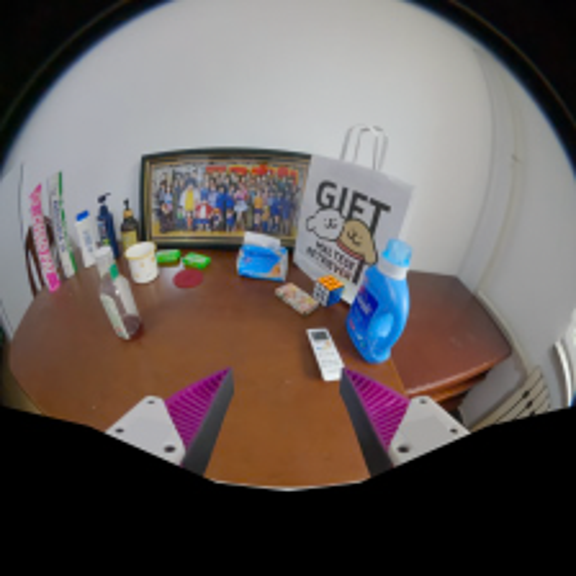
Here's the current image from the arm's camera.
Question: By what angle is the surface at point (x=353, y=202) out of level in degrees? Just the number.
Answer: 89

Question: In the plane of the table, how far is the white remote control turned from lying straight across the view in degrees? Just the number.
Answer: 80

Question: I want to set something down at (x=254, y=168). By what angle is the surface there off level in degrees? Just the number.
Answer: 78

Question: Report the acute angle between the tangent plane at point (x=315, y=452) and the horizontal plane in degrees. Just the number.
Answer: 0

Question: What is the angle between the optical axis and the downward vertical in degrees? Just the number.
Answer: 54

